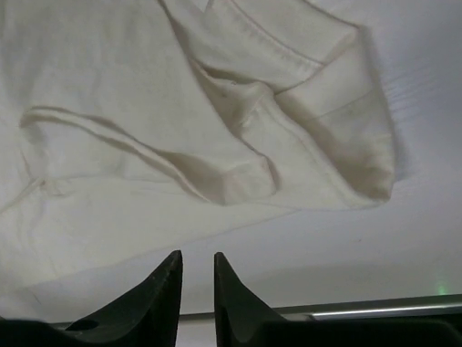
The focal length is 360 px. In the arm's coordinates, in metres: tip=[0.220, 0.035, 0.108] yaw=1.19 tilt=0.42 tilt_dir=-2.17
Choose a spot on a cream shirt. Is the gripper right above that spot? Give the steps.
Cream shirt: at (139, 114)
Where the gripper would land: (267, 139)
Offset right in the picture ≈ -0.087 m
Offset up in the picture ≈ -0.003 m
Picture right, in the arm's axes = (cos(yaw), sin(yaw)) = (cos(1.19), sin(1.19)) = (0.372, 0.928)
Picture up, in the arm's axes = (-sin(yaw), cos(yaw)) = (-0.928, 0.372)
Move = offset right * picture right + offset up * picture up = -0.087 * (0.372, 0.928) + (-0.003) * (-0.928, 0.372) = (-0.030, -0.082) m
Goal = tip + move = (0.220, 0.035) + (-0.030, -0.082) = (0.190, -0.047) m
Distance to move = sqrt((-0.030)^2 + (-0.082)^2) = 0.087 m
Lined up (within 0.02 m)? 0.087 >= 0.02, so no
